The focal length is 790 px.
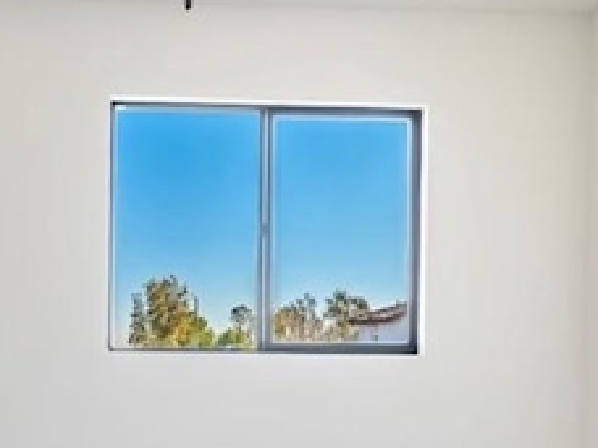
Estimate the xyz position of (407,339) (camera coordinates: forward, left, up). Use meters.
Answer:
(3.96, -0.52, -0.58)

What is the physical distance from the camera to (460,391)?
386 cm

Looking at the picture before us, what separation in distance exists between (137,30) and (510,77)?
1.80 meters

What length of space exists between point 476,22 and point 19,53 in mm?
2175

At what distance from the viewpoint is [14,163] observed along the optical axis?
3.61m

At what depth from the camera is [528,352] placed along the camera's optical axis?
3.97 metres

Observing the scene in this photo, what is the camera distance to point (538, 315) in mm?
4012

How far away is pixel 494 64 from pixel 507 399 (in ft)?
5.28

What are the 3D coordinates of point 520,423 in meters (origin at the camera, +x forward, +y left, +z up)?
(3.90, -1.04, -0.97)

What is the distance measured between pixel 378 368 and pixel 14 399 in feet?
5.71

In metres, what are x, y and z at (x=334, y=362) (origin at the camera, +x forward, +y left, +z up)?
(3.78, -0.16, -0.67)

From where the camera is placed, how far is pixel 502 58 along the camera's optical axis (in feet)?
13.7

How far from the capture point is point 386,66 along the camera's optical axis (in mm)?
4060

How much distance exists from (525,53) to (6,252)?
266 cm

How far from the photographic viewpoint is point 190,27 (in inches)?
152

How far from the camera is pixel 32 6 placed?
3.73m

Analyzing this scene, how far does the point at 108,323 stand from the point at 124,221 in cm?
52

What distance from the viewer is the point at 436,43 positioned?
4.11 meters
